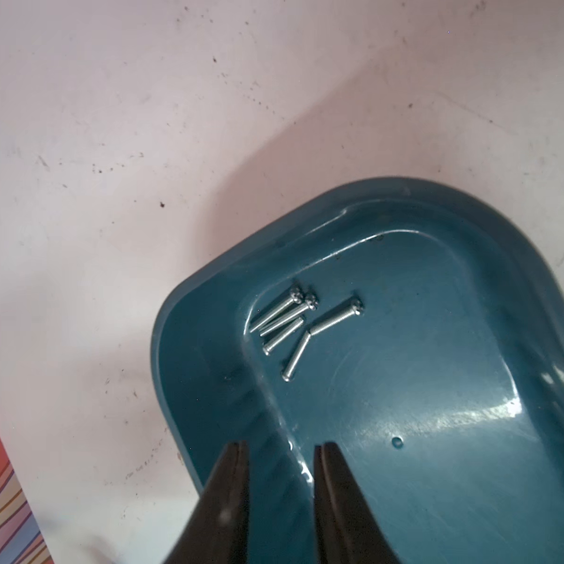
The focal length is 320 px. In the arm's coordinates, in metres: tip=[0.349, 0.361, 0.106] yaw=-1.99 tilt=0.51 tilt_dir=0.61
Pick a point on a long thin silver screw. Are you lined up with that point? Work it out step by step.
Long thin silver screw: pixel (297, 324)
Going straight down, the gripper lands at: (364, 347)
Gap right in the image ≈ -0.040 m
Gap up in the image ≈ 0.007 m
Image right, in the arm's axes = (cos(yaw), sin(yaw)) = (cos(-1.99), sin(-1.99)) = (-0.407, -0.913)
Image up, in the arm's axes = (-sin(yaw), cos(yaw)) = (0.913, -0.407)
Move = gap right * image right + gap up * image up = -0.040 * (-0.407, -0.913) + 0.007 * (0.913, -0.407) = (0.023, 0.034) m
Goal = tip + move = (0.349, 0.361) + (0.023, 0.034) = (0.372, 0.395) m
Length of the move = sqrt(0.023^2 + 0.034^2) = 0.041 m
Lined up (within 0.02 m)? 0.041 >= 0.02, so no
